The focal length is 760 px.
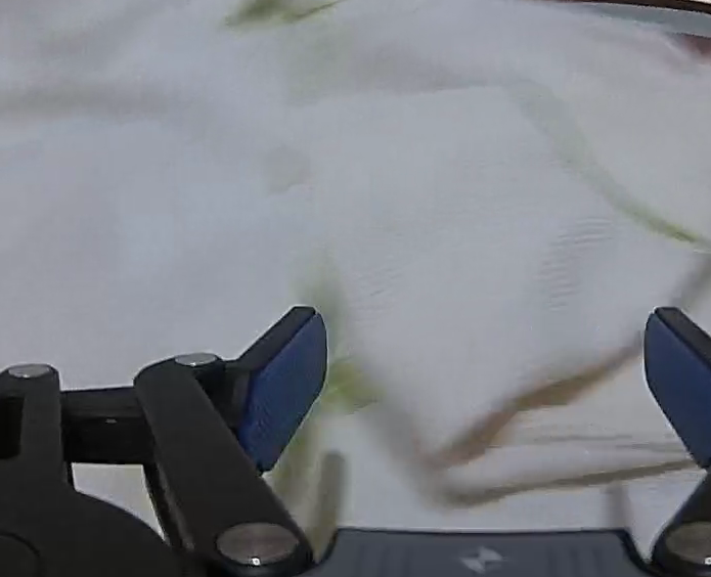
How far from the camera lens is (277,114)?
339mm

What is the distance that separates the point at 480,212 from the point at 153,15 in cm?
20.1

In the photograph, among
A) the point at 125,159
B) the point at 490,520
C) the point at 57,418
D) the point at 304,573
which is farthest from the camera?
the point at 125,159

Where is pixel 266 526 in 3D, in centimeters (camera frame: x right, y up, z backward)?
(-0.9, -2.3, -7.2)

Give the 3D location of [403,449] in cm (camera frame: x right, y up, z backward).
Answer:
(1.4, -5.1, -24.1)

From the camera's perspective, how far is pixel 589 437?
0.247 m

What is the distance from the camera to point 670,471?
0.789 ft

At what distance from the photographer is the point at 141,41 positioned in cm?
36.6

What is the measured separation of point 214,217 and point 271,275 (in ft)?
0.122

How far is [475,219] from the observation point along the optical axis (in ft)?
0.998

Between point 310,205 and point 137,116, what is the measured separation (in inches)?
3.83

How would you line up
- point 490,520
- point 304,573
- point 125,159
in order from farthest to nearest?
point 125,159 > point 490,520 > point 304,573

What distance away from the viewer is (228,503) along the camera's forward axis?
0.076 meters

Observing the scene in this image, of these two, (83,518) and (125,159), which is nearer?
(83,518)

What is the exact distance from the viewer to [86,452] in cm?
10.0

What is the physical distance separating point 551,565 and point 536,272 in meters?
0.233

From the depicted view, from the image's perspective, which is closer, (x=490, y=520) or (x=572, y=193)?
(x=490, y=520)

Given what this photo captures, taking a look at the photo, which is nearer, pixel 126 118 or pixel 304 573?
pixel 304 573

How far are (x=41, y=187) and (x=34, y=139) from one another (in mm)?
36

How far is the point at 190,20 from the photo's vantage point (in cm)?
37.6

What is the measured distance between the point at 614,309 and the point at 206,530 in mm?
237

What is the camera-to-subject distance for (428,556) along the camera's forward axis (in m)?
0.066

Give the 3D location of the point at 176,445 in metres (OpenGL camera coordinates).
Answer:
(-0.021, -0.019, -0.088)
